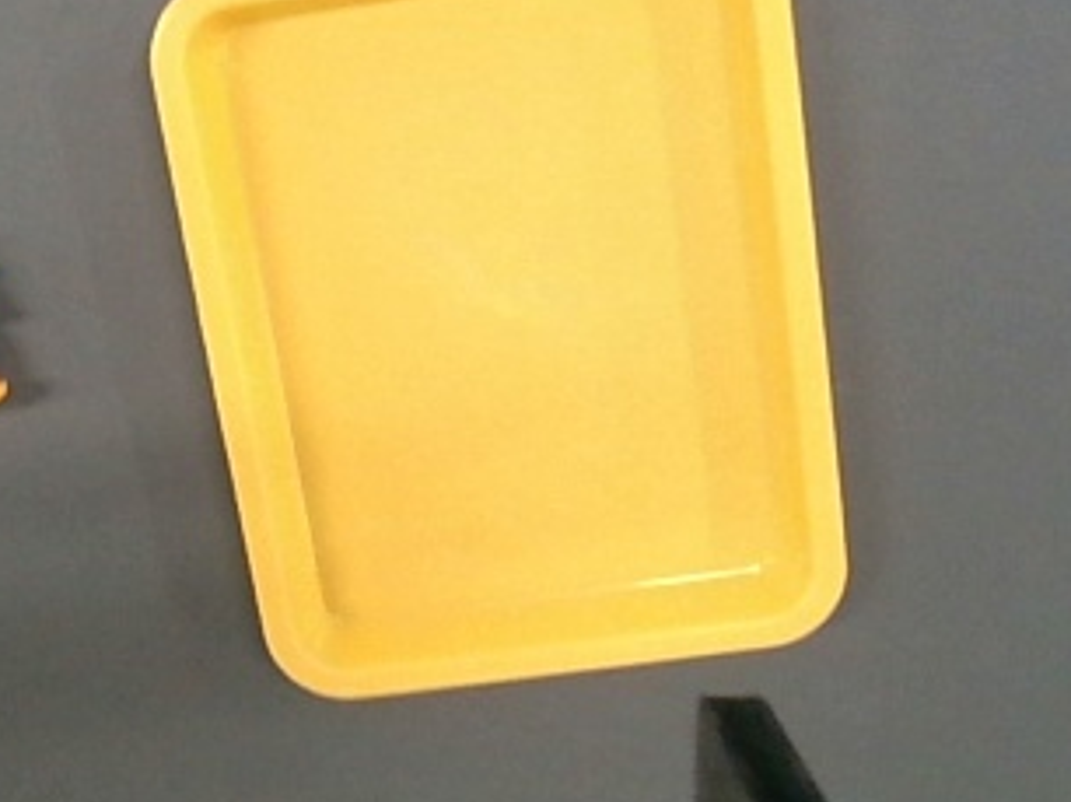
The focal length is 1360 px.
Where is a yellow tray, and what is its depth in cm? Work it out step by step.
Position in the image: (488, 166)
Edge pixels: (208, 352), (813, 257)
Apparent size = √((813 - 208)² + (352 - 257)²) = 612 px
Physical size ≈ 26.3 cm
Distance from the camera = focal length × physical size / apparent size = 1360 × 26.3 / 612 = 58.4 cm
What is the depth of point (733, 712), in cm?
14.1
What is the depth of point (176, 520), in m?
0.65
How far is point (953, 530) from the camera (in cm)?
62.0
